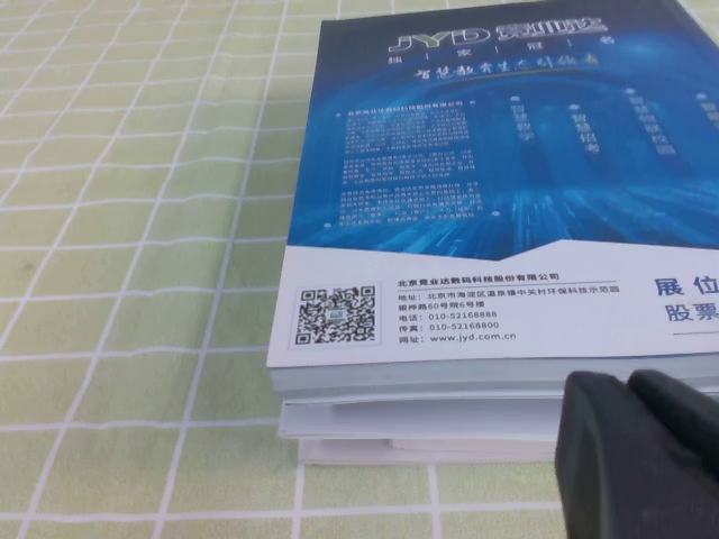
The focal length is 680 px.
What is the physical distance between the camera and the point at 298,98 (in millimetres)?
484

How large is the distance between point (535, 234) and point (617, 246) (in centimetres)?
2.9

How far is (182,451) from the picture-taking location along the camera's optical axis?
0.265 metres

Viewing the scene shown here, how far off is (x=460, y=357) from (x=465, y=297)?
0.090ft

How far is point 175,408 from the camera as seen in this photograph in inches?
11.08

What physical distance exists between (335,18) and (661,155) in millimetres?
379

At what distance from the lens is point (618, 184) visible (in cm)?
27.6

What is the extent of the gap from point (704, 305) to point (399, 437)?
11.0 cm

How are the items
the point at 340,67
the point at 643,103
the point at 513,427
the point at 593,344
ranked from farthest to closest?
the point at 340,67, the point at 643,103, the point at 513,427, the point at 593,344

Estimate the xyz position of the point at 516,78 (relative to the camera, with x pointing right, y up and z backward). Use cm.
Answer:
(8.4, 10.3, -35.1)

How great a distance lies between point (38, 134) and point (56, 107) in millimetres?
39

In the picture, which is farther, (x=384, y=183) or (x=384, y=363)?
(x=384, y=183)

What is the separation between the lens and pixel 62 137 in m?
0.467

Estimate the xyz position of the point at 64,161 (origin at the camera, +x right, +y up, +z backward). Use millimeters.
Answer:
(-185, 76, -442)

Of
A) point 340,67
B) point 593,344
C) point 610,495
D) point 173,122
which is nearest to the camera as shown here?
point 610,495

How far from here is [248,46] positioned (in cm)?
56.0

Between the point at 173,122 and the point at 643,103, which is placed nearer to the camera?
the point at 643,103

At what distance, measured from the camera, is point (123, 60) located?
55.8 centimetres

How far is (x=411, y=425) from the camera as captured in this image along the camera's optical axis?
244mm

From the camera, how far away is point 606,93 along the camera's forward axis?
331mm

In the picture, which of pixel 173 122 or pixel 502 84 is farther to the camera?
pixel 173 122

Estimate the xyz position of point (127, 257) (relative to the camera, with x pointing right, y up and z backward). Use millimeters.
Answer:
(-118, 11, -360)
